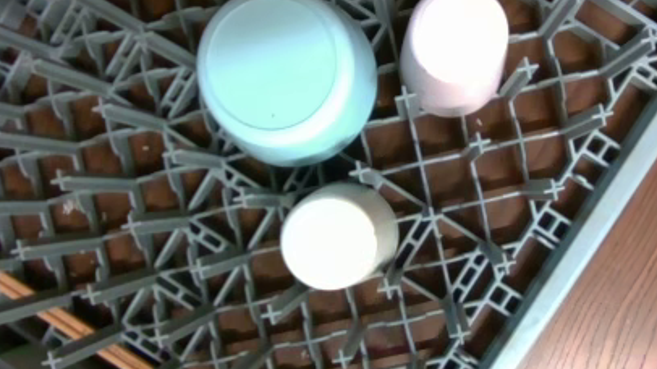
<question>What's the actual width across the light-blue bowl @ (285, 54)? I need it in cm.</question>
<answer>approximately 11.2 centimeters</answer>
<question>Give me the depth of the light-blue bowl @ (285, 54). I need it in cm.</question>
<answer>approximately 31.8 centimeters</answer>
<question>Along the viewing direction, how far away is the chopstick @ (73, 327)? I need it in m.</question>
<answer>approximately 0.413 meters</answer>
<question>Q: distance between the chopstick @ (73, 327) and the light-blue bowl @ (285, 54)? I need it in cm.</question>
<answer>approximately 28.2 centimeters</answer>
